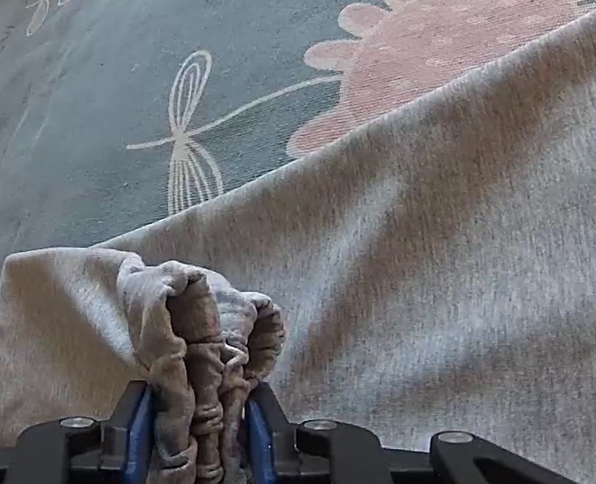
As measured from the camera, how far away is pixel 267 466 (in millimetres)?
101

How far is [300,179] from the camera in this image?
22.1 centimetres

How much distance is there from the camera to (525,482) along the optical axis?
80 mm

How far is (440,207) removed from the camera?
0.187 metres

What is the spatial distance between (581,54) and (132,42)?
31.4cm

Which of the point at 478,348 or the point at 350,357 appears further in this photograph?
the point at 350,357

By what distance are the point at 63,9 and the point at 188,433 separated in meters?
0.570

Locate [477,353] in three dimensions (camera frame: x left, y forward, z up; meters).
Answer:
(-0.048, 0.158, -0.029)

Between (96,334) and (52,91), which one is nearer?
(96,334)

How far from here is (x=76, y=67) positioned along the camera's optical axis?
45.2cm

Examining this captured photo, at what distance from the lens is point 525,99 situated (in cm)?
17.8

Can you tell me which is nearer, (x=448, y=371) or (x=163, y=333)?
(x=163, y=333)

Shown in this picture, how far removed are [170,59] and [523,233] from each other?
0.252 metres

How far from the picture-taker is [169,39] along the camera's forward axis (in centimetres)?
36.4

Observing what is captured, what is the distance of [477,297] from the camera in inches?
6.59

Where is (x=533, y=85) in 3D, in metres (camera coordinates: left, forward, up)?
(-0.074, 0.176, 0.048)

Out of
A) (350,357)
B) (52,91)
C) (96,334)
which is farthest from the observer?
(52,91)

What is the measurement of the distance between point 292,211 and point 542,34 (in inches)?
4.38

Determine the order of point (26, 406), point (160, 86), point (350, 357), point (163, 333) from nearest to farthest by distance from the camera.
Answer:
1. point (163, 333)
2. point (350, 357)
3. point (26, 406)
4. point (160, 86)

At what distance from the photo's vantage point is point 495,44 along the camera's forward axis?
0.207 meters

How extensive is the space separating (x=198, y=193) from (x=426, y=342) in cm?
14.4

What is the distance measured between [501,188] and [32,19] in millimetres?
634

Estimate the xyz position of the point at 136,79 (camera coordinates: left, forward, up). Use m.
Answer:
(0.099, 0.367, 0.103)
